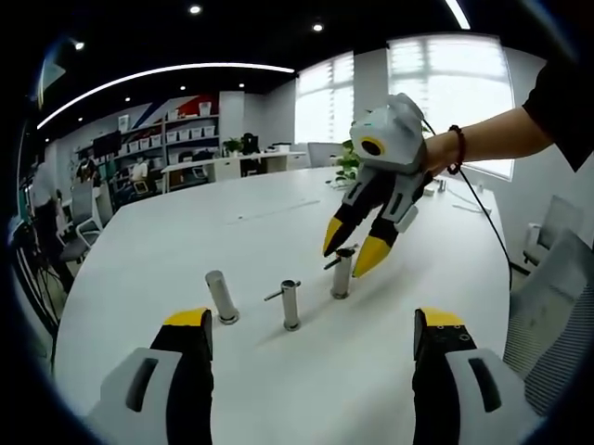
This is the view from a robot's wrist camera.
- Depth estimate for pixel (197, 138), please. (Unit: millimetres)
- About 4253 millimetres from the camera.
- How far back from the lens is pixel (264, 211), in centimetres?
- Depth: 52.9 centimetres.
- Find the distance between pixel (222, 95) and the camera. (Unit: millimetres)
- I'd say 4303 millimetres.
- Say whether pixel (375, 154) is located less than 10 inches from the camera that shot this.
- Yes.
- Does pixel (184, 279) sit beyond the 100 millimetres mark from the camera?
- Yes.
